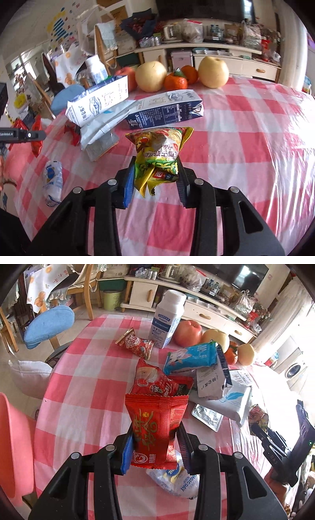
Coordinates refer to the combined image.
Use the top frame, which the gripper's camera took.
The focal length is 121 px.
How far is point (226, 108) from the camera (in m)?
0.20
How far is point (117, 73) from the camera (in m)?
0.29
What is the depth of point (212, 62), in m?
0.22
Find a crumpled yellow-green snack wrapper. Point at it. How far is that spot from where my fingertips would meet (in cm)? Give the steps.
Where the fingertips would meet: at (156, 161), depth ≈ 12.9 cm
Crumpled yellow-green snack wrapper: at (159, 153), depth ≈ 9.7 cm
Forward = object depth - fingertip depth = 9.7 - 12.9 = -3.2 cm
Right of the fingertips ≈ 0.2 cm
Down from the fingertips ≈ -1.6 cm
Distance = sqrt(forward^2 + right^2 + down^2) = sqrt((-3.2)^2 + 0.2^2 + (-1.6)^2) = 3.6 cm
